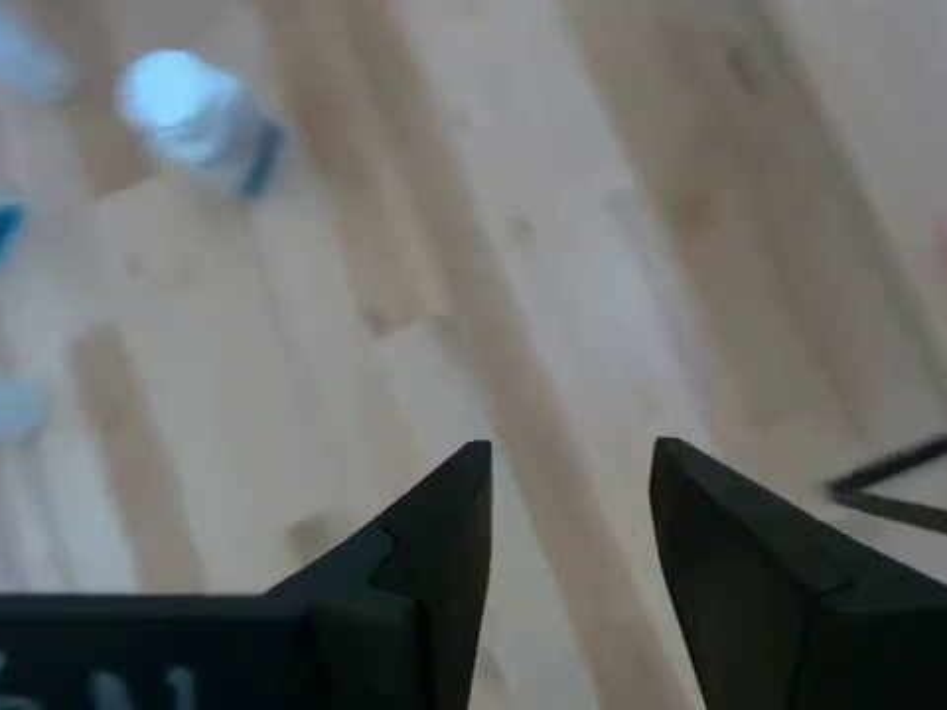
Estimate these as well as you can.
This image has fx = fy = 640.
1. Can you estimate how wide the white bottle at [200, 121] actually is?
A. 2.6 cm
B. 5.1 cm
B. 5.1 cm
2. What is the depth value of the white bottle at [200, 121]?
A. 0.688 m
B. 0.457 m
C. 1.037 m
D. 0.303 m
D. 0.303 m
